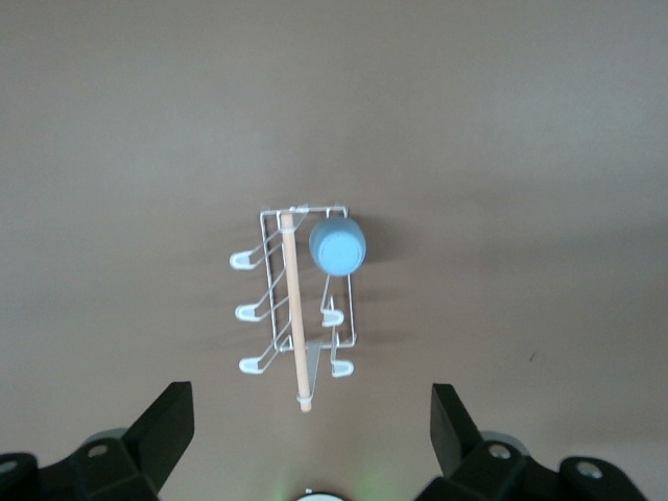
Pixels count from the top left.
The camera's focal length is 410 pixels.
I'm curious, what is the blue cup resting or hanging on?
The blue cup is on a white wire rack.
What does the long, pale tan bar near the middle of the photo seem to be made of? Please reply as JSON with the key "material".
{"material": "wood"}
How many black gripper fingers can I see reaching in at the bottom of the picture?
There are two black gripper fingers.
Compute the depth of the light-blue cup near (338,243) in camera coordinates. Round it. Say it as you would aloud.
forty-seven centimetres
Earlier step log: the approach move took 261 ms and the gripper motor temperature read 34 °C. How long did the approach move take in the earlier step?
The approach move took 261 ms.
